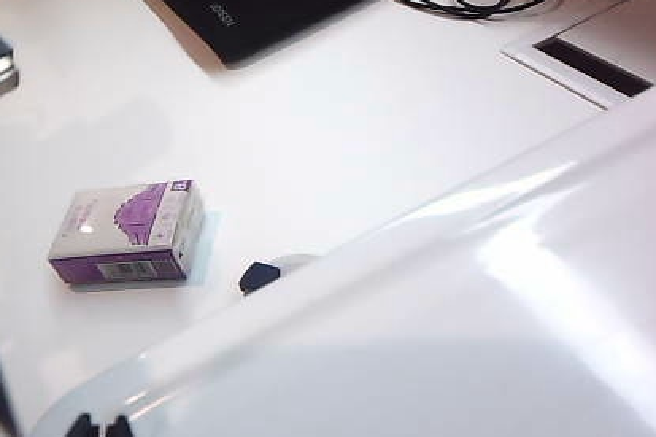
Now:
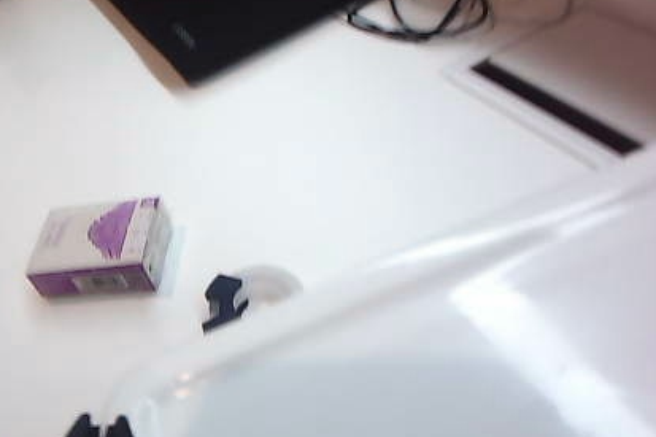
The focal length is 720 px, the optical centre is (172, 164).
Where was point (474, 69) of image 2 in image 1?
[537, 47]
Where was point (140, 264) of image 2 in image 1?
[169, 250]
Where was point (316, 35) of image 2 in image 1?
[364, 13]
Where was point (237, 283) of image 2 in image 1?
[275, 272]
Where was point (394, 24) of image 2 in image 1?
[450, 1]
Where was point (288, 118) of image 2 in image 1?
[332, 99]
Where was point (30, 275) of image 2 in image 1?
[53, 260]
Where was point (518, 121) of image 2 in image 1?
[589, 102]
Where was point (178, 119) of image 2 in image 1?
[214, 101]
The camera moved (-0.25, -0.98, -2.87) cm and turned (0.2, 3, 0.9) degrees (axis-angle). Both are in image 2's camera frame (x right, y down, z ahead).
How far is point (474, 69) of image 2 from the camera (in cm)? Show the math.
Match in image 1: (537, 47)
Lens distortion: small
Without the rotation = (537, 47) rotated by (-0.2, -3, -0.9) degrees = (489, 47)
Disparity in y = 47 − 69 = -22 px
Pixels from centre = 47 − 164 = -117 px
Depth = (focal length × move down − pixels from centre × move ahead) / disparity = (720 × (-0.98) − (-117) × (-2.87)) / (-22) = (-705.6 − 335.79) / (-22) = -1041.39 / (-22) = 47.3 cm
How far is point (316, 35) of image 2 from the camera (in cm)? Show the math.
Match in image 1: (364, 13)
Lens distortion: small
Without the rotation = (364, 13) rotated by (-0.2, -3, -0.9) degrees = (322, 15)
Disparity in y = 15 − 35 = -20 px
Pixels from centre = 15 − 164 = -149 px
Depth = (focal length × move down − pixels from centre × move ahead) / disparity = (720 × (-0.98) − (-149) × (-2.87)) / (-20) = (-705.6 − 427.63) / (-20) = -1133.23 / (-20) = 56.7 cm
